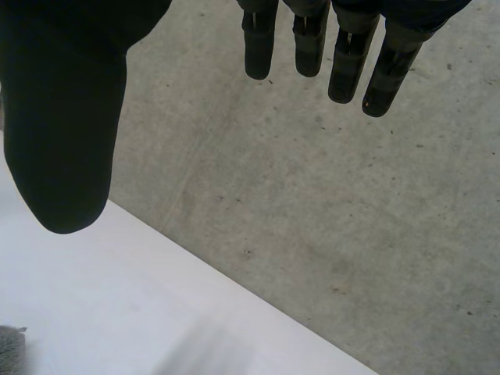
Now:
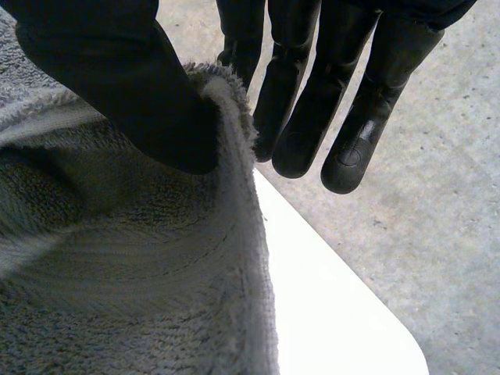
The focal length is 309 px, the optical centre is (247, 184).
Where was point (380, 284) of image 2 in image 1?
[357, 347]
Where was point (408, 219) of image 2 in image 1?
[361, 280]
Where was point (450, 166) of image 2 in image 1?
[378, 225]
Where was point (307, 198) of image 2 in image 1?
[267, 283]
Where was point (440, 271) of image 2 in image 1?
[403, 320]
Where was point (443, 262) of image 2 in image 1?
[403, 311]
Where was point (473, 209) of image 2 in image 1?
[410, 257]
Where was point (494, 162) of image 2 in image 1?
[412, 213]
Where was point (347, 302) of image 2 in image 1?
out of view
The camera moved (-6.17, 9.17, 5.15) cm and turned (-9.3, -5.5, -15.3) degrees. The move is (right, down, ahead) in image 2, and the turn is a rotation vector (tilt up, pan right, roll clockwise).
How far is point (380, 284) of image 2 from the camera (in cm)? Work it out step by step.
Match in image 1: (357, 347)
Lens distortion: small
Corrected for the turn = (357, 347) rotated by (9.3, 5.5, 15.3) degrees = (342, 317)
Shift in x = 342 - 380 = -38 px
Pixels from centre = 342 - 247 = 95 px
Depth = (focal length * move right - pixels from centre * move ahead) / shift = (309 * (-6.17) - 95 * 5.15) / (-38) = (-1906.53 - 489.25) / (-38) = -2395.78 / (-38) = 63.0 cm
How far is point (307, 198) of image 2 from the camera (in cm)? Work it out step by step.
Match in image 1: (267, 283)
Lens distortion: small
Corrected for the turn = (267, 283) rotated by (9.3, 5.5, 15.3) degrees = (276, 237)
Shift in y = 237 - 198 = 39 px
Pixels from centre = 237 - 184 = 53 px
Depth = (focal length * move down - pixels from centre * move ahead) / shift = (309 * 9.17 - 53 * 5.15) / 39 = (2833.53 - 272.95) / 39 = 2560.58 / 39 = 65.7 cm
